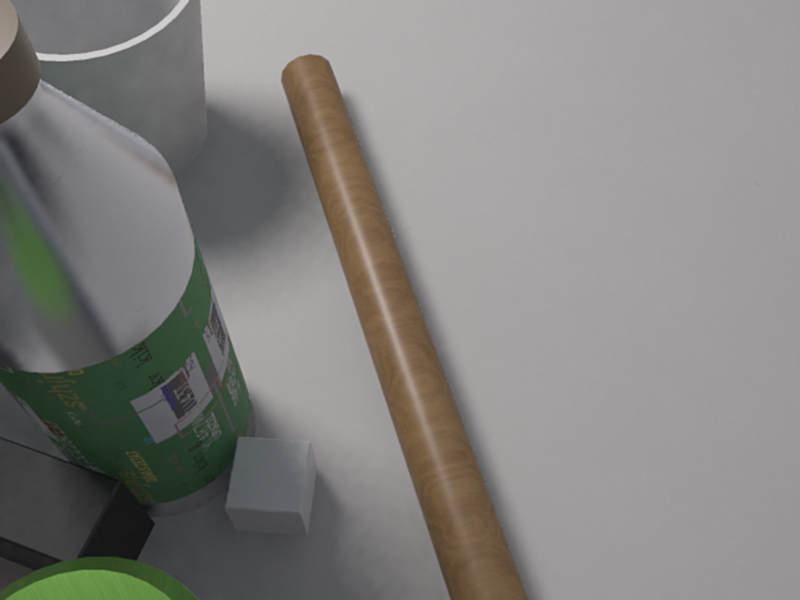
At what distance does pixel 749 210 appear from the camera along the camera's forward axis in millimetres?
401

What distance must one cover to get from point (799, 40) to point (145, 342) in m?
0.374

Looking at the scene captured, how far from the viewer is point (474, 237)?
1.292ft

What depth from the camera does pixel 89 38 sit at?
40.9cm

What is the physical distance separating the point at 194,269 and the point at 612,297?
0.196m

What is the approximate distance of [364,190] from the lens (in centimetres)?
37.7

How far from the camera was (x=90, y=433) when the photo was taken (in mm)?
262

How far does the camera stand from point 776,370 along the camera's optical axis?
361 mm

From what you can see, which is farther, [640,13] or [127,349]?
[640,13]

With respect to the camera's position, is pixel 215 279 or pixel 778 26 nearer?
pixel 215 279

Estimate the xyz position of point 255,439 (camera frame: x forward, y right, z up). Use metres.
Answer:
(0.318, -0.051, -0.049)

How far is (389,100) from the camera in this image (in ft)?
1.427

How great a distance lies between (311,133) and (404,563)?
18.6 cm

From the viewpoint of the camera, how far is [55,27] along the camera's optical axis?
39.5 cm

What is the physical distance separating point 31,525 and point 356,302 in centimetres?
14.2

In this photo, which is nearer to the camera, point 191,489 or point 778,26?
point 191,489

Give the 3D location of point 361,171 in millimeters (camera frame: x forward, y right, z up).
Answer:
(383, -16, 54)

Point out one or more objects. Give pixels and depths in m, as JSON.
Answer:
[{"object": "cube", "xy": [271, 486], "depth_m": 0.309}]
